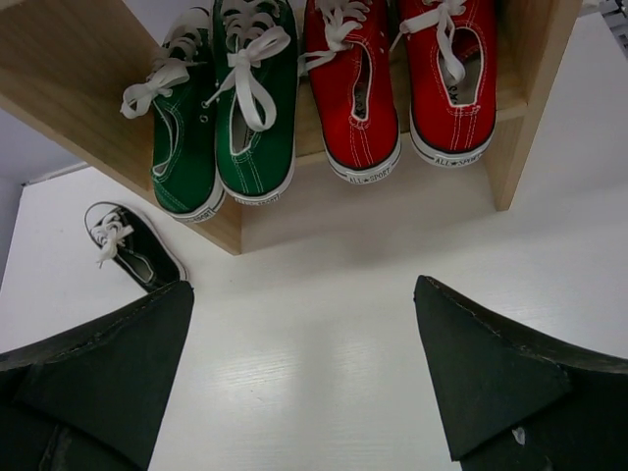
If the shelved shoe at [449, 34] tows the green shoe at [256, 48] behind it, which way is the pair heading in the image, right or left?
Right

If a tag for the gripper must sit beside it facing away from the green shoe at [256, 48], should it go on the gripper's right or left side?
Right

